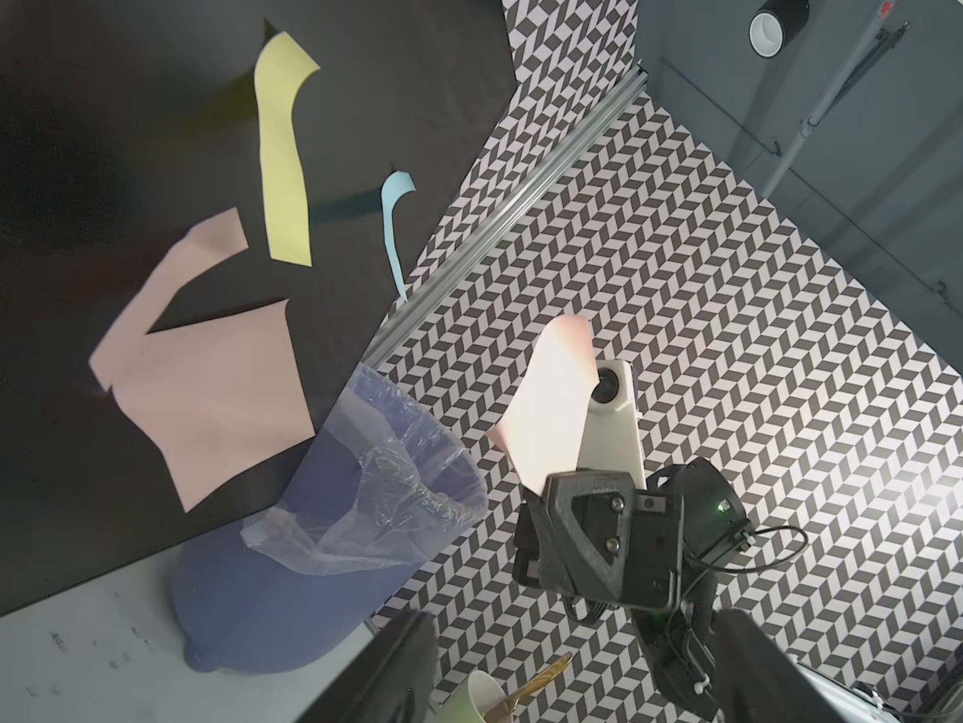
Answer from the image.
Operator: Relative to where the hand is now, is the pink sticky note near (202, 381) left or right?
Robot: Left.
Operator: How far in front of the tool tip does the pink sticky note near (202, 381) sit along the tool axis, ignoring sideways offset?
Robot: 10.6 cm.
